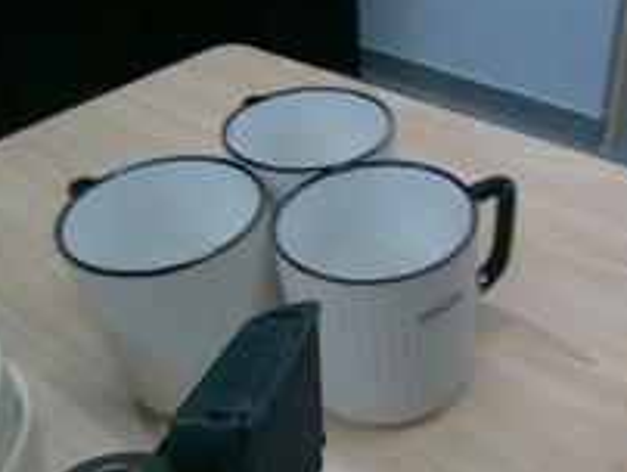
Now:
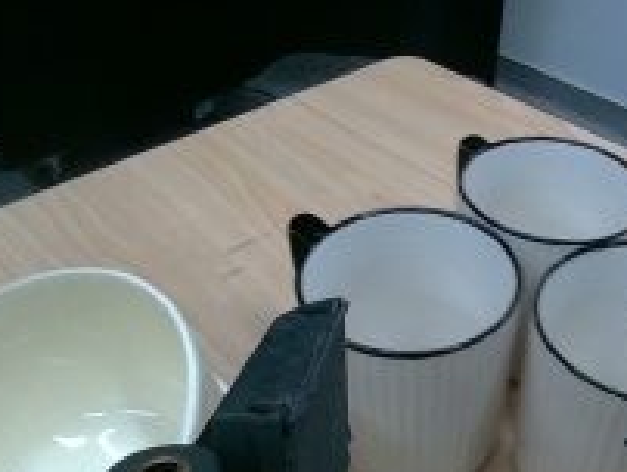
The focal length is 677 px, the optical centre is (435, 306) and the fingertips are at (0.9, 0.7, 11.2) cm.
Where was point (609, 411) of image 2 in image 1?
[348, 301]
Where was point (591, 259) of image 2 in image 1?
[332, 181]
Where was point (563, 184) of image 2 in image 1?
[320, 124]
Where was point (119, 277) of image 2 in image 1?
out of view
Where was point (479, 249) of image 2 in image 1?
[232, 185]
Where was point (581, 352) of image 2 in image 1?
[317, 255]
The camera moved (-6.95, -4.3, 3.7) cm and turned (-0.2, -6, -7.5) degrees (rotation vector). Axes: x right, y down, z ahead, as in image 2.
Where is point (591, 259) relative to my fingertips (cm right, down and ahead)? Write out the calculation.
Match in image 1: (332, 181)
Lens distortion: small
Corrected for the turn = (332, 181) rotated by (0.2, 6, 7.5) degrees = (421, 172)
Disparity in x = 421 - 591 = -170 px
Pixels from centre = 421 - 435 = -14 px
Depth = (focal length * move right - pixels from centre * move ahead) / disparity = (677 * (-6.95) - (-14) * 3.7) / (-170) = (-4705.15 - (-51.8)) / (-170) = -4653.35 / (-170) = 27.4 cm
Right of the camera = (x - centre x) * depth / focal length = (591 - 435) * 27.4 / 677 = 6.3 cm
Down from the camera = (y - centre y) * depth / focal length = (259 - 306) * 27.4 / 677 = -1.9 cm
From the fingertips = (right, down, depth) - fingertips = (6.3, -1.9, 27.4) - (0.9, 0.7, 11.2) = (5.4, -2.6, 16.2) cm
Between the fingers? no
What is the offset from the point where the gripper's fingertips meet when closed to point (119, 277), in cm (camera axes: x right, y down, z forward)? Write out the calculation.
Match in image 1: out of view, so can't triangulate
Depth ~ 20.2 cm
Right of the camera = (x - centre x) * depth / focal length = (119 - 435) * 20.2 / 677 = -9.4 cm
Down from the camera = (y - centre y) * depth / focal length = (277 - 306) * 20.2 / 677 = -0.9 cm
From the fingertips = (right, down, depth) - fingertips = (-9.4, -0.9, 20.2) - (0.9, 0.7, 11.2) = (-10.3, -1.6, 9.0) cm
Between the fingers? no
